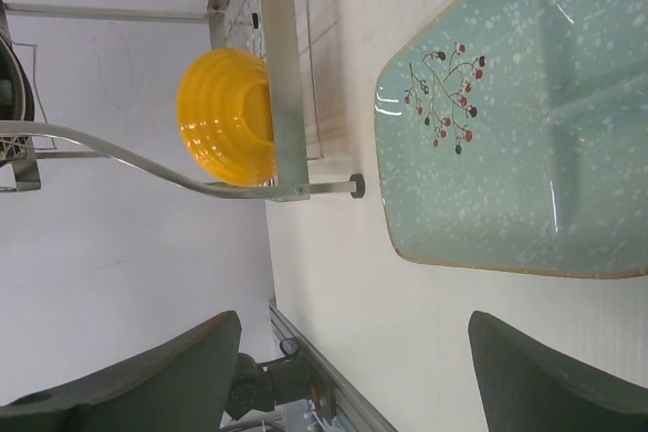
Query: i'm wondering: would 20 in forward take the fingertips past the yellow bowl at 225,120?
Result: yes
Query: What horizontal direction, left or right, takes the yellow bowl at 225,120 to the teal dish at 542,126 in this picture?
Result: right
